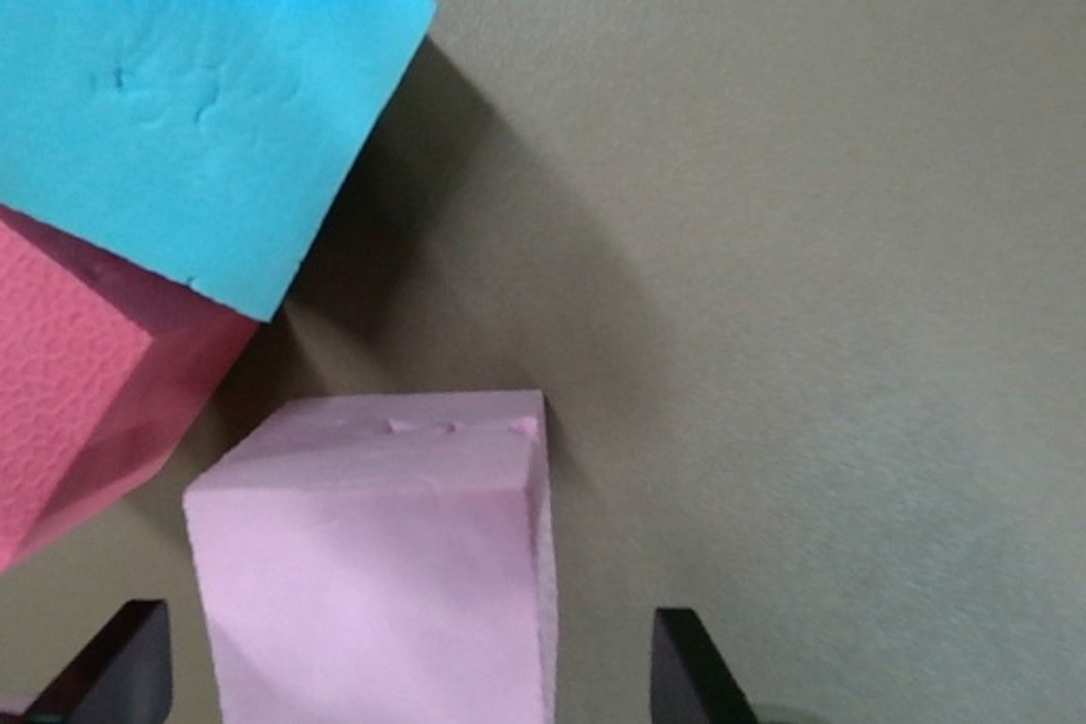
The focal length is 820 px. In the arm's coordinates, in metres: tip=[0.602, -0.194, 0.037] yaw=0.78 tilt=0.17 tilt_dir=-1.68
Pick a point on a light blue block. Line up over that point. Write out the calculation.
Light blue block: at (176, 64)
Spot straight below the gripper: (412, 649)
Error right in the picture: about -0.028 m
Error up in the picture: about 0.111 m
Picture right, in the arm's axes = (cos(yaw), sin(yaw)) = (cos(0.78), sin(0.78)) = (0.711, 0.703)
Picture up, in the arm's axes = (-sin(yaw), cos(yaw)) = (-0.703, 0.711)
Move = error right * picture right + error up * picture up = -0.028 * (0.711, 0.703) + 0.111 * (-0.703, 0.711) = (-0.098, 0.059) m
Target = tip + move = (0.602, -0.194) + (-0.098, 0.059) = (0.504, -0.135) m
Distance to move = sqrt((-0.098)^2 + 0.059^2) = 0.114 m
Lined up before moving (within 0.02 m)? 0.114 >= 0.02, so no
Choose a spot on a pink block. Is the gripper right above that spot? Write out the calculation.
Pink block: at (375, 564)
Spot straight below the gripper: (412, 649)
Error right in the picture: about -0.002 m
Error up in the picture: about 0.028 m
Picture right, in the arm's axes = (cos(yaw), sin(yaw)) = (cos(0.78), sin(0.78)) = (0.711, 0.703)
Picture up, in the arm's axes = (-sin(yaw), cos(yaw)) = (-0.703, 0.711)
Move = error right * picture right + error up * picture up = -0.002 * (0.711, 0.703) + 0.028 * (-0.703, 0.711) = (-0.021, 0.019) m
Target = tip + move = (0.602, -0.194) + (-0.021, 0.019) = (0.581, -0.175) m
Distance to move = sqrt((-0.021)^2 + 0.019^2) = 0.028 m
Lined up (within 0.02 m)? 0.028 >= 0.02, so no
